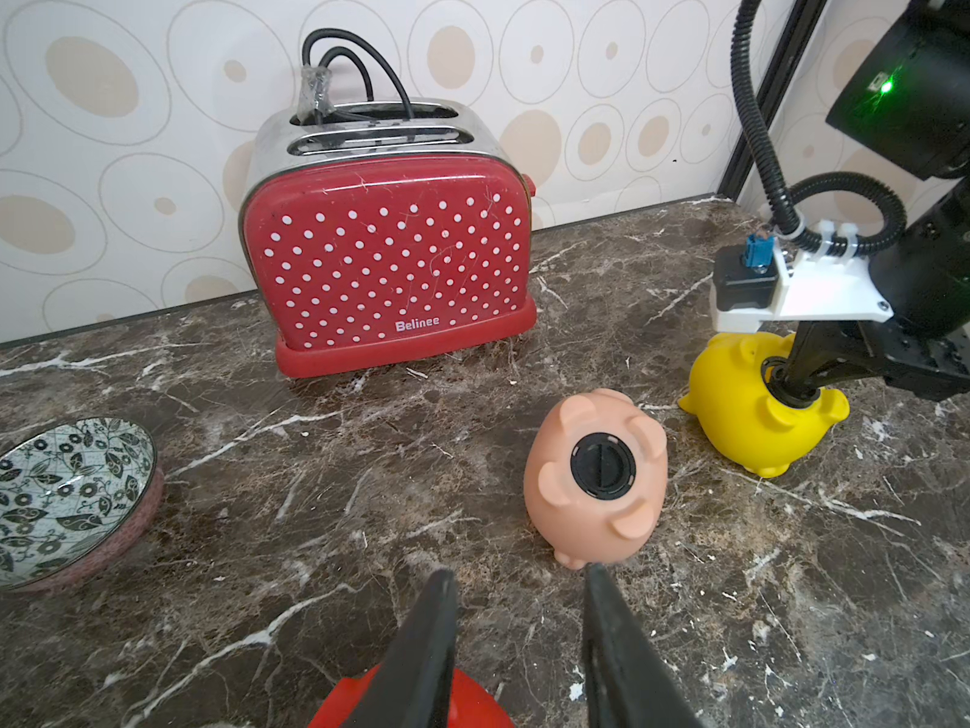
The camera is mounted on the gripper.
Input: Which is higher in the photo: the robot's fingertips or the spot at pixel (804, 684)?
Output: The robot's fingertips
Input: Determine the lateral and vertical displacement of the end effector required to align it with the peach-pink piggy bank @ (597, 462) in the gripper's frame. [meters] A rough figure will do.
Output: Right 0.06 meters and down 0.10 meters
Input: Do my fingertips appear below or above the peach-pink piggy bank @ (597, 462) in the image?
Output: Below
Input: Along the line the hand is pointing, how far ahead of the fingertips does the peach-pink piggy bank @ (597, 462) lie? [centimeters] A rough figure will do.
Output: Around 16 centimeters
